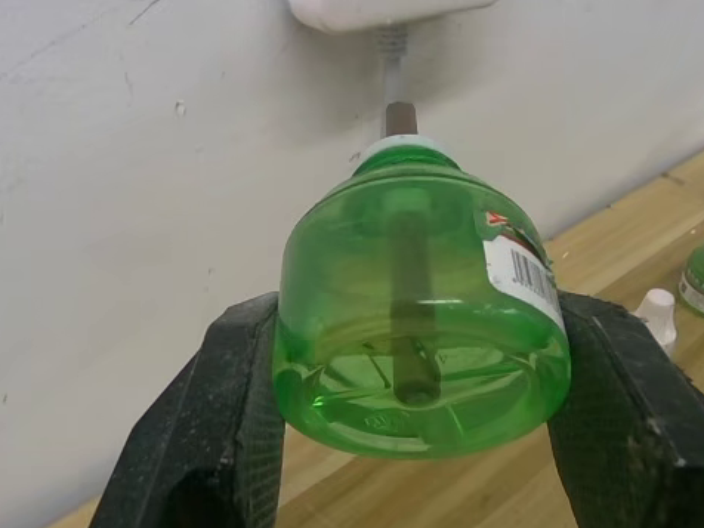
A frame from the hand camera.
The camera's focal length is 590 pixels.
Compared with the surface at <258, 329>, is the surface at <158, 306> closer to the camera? No
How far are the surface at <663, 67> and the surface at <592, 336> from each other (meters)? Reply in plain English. Around 0.398 metres, point to point.
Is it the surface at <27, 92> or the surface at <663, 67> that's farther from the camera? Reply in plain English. The farther one is the surface at <663, 67>.
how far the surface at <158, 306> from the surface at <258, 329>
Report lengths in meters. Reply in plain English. 0.177 metres or so.
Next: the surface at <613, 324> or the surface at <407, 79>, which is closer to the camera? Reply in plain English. The surface at <613, 324> is in front.
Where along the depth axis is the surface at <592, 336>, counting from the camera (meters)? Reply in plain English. Depth: 0.075 metres.
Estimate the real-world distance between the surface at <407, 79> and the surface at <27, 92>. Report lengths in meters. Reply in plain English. It's about 0.153 metres.
